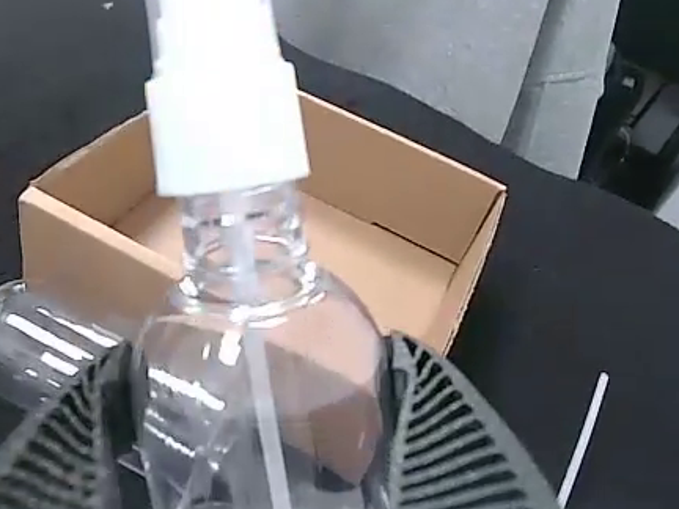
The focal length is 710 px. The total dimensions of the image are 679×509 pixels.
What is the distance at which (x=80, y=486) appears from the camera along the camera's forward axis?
92mm

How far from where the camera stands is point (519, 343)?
0.328m

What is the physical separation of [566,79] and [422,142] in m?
0.202

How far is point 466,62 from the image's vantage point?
1.780 feet

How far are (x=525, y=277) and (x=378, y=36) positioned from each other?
24.7cm

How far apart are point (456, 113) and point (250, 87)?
492 mm

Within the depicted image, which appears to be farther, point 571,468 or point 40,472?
point 571,468

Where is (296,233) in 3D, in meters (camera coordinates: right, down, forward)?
(-0.006, -0.003, 0.103)

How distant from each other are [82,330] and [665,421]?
0.798 ft

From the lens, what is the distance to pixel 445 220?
34.7 cm

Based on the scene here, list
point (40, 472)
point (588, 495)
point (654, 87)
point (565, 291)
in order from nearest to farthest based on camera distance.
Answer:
point (40, 472) < point (588, 495) < point (565, 291) < point (654, 87)

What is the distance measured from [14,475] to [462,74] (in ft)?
1.656

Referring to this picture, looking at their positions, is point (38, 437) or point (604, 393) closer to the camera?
point (38, 437)

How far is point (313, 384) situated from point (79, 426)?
0.035m

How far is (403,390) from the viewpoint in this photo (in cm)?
11.4

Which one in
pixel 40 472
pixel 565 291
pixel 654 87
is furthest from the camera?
pixel 654 87

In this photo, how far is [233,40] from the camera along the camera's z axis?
9.4 cm

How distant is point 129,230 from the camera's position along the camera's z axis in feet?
1.019

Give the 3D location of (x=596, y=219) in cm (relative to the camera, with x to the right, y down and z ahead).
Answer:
(14.5, -2.0, 42.0)

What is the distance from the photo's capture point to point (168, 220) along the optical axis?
0.321 metres

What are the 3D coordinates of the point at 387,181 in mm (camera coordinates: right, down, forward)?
(23, -35, 347)

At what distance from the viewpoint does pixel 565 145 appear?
0.601m
